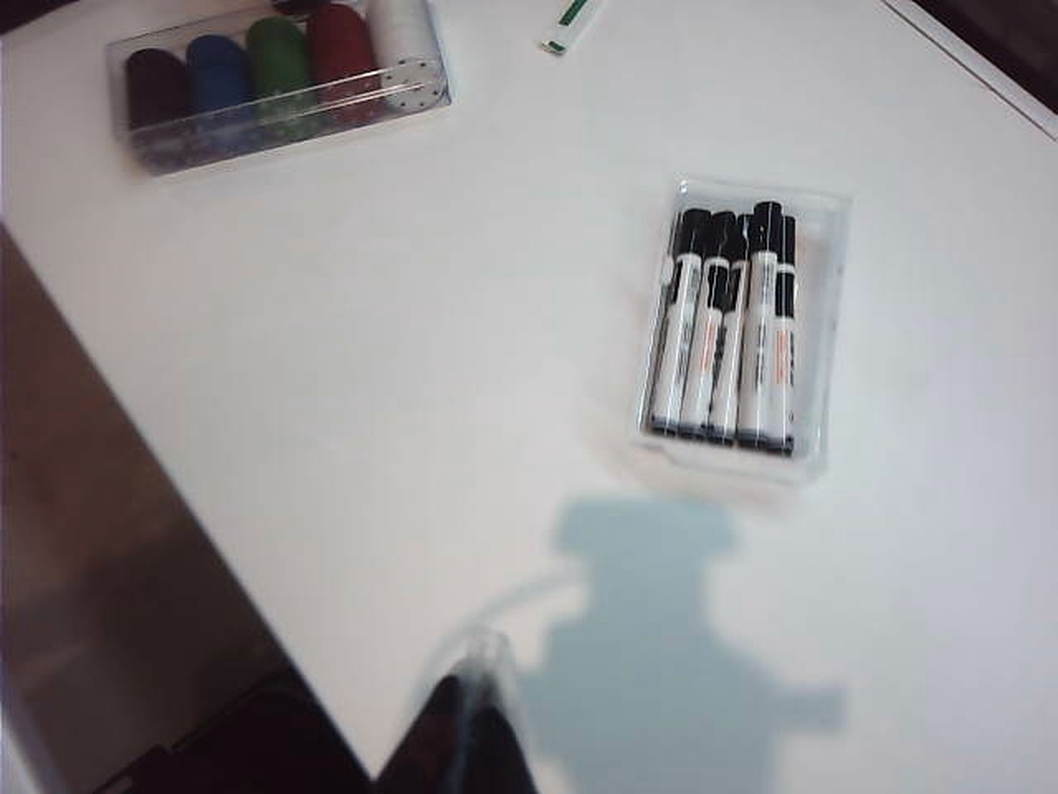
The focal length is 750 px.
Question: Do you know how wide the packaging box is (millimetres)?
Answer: 104 millimetres

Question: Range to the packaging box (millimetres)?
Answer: 429 millimetres

